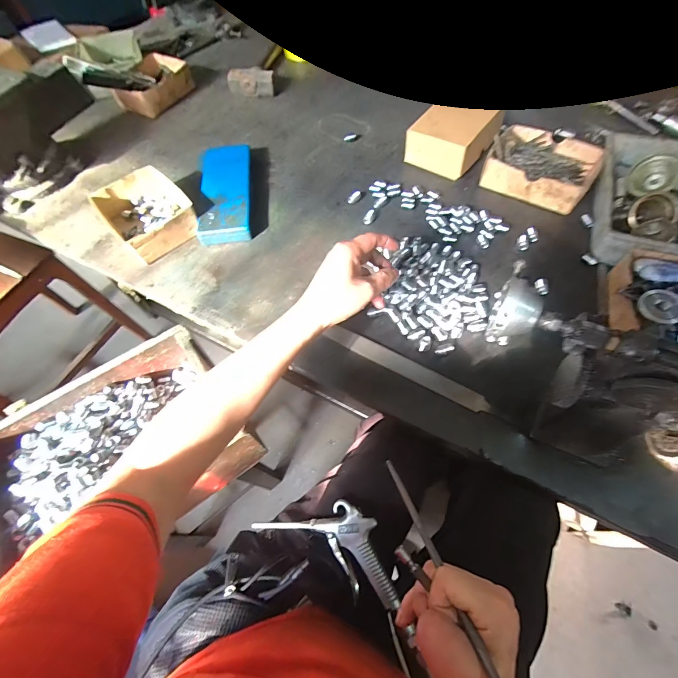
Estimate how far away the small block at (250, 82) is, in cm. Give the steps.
Edge pixels: (227, 82), (274, 82)
True size: about 11.3 cm
Size in pixels = 274 - 227 = 47 px
Focal length: about 330 px
Distance from the camera = focal length * true size / size in pixels = 330 * 11.3 / 47 = 79.3 cm
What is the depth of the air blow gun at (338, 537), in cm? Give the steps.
Edge pixels: (252, 524), (396, 611)
True size: about 21.3 cm
Size in pixels = sqrt((396 - 252)^2 + (611 - 524)^2) = 168 px
Distance from the camera = focal length * true size / size in pixels = 330 * 21.3 / 168 = 41.8 cm
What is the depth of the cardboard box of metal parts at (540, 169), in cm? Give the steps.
Edge pixels: (489, 149), (593, 183)
True size: about 19.2 cm
Size in pixels = sqrt((593 - 489)^2 + (183 - 149)^2) = 109 px
Distance from the camera = focal length * true size / size in pixels = 330 * 19.2 / 109 = 58.1 cm
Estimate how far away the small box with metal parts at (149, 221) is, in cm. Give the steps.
Edge pixels: (124, 176), (173, 250)
True size: about 15.5 cm
Size in pixels = sqrt((173 - 124)^2 + (250 - 176)^2) = 89 px
Distance from the camera = focal length * true size / size in pixels = 330 * 15.5 / 89 = 57.5 cm
